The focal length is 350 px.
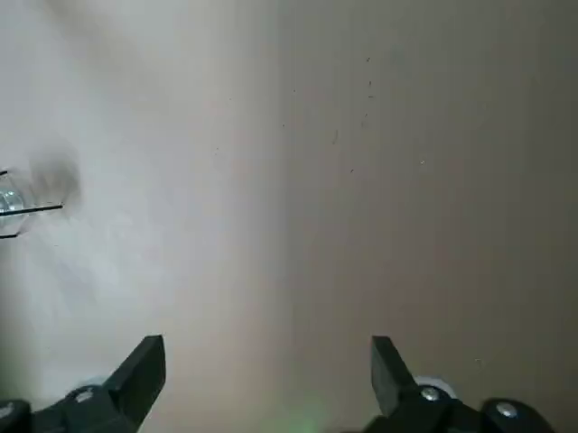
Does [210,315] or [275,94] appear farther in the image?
[210,315]

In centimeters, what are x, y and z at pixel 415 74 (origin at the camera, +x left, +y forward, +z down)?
(-19.3, 53.5, -22.1)

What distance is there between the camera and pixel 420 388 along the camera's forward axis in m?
0.099

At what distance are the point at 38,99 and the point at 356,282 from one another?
0.618m

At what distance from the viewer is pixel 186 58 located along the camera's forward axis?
551 millimetres

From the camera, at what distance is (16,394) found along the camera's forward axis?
2.281 feet

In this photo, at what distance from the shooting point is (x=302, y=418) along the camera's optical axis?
664 millimetres

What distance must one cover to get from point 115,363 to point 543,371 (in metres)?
0.787

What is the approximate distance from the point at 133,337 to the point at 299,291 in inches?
12.94

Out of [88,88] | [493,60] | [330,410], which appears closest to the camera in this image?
[493,60]

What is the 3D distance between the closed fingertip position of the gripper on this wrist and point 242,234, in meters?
0.453

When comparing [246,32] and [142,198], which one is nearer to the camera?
[246,32]

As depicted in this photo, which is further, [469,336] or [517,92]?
[469,336]

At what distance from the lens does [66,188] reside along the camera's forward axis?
1.984 ft

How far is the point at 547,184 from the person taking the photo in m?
0.553

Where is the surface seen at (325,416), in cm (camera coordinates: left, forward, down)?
(-6.7, 66.0, 37.8)

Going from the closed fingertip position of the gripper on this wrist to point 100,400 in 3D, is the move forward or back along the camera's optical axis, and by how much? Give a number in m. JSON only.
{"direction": "back", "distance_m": 0.062}

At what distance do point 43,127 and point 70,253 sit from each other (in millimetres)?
223

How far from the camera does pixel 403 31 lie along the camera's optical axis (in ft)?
1.718

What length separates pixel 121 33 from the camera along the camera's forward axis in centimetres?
55.0

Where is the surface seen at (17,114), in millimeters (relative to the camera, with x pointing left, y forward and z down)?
(459, 585, -176)

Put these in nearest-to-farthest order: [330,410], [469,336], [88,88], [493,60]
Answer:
1. [493,60]
2. [88,88]
3. [469,336]
4. [330,410]

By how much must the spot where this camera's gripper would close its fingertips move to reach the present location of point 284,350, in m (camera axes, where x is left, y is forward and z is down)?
(0.001, 0.484, 0.188)

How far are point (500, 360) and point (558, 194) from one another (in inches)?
11.91

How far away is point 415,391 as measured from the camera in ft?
0.321

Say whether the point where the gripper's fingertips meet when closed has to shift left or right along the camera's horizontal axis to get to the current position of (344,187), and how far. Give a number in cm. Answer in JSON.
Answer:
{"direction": "right", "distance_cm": 9.8}

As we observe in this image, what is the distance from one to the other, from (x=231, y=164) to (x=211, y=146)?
4.4 cm
